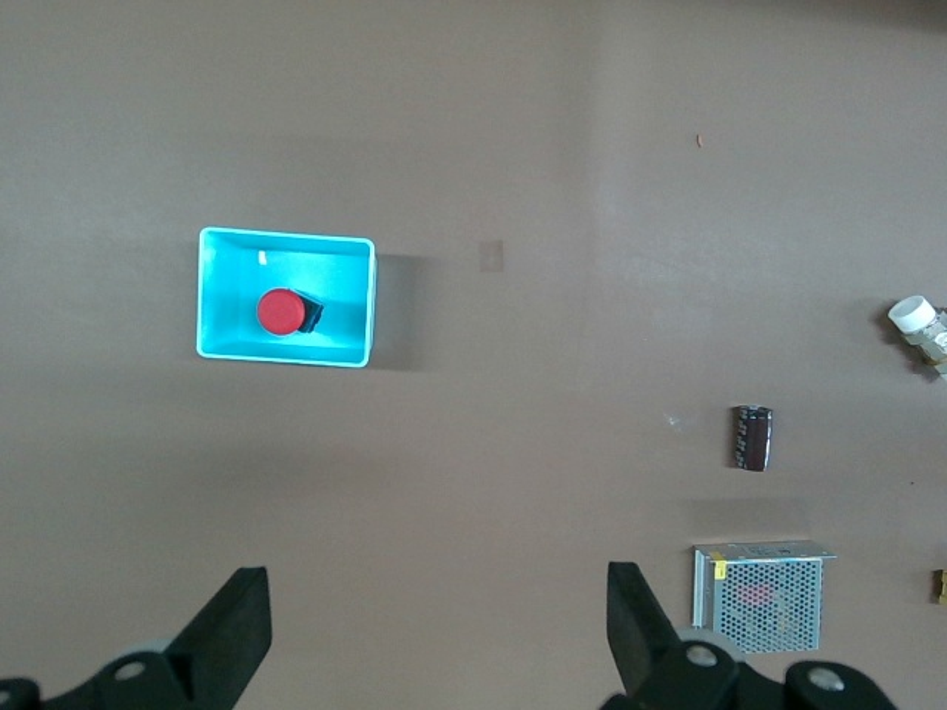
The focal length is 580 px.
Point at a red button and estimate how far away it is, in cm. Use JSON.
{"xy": [281, 309], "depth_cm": 46.8}
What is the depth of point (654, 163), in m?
0.551
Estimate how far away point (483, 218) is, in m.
0.549
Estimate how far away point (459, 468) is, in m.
0.572
